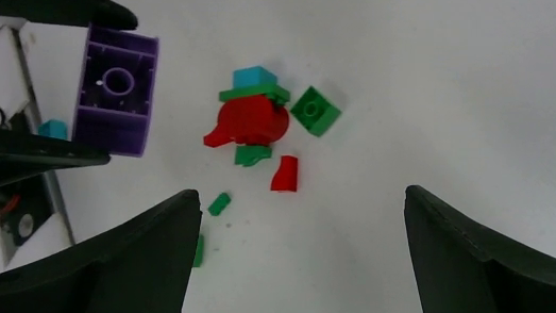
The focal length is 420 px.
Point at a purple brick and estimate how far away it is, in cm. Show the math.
Position in the image: (113, 115)
Edge pixels: (107, 150), (125, 32)
Apparent size = √((125 - 107)² + (150 - 32)²) = 119 px
Actual size ≈ 5.8 cm
Distance from the camera = focal length · actual size / apparent size = 420 · 5.8 / 119 = 20.5 cm
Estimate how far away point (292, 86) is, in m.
0.41
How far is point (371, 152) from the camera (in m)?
0.36
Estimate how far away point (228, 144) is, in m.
0.43
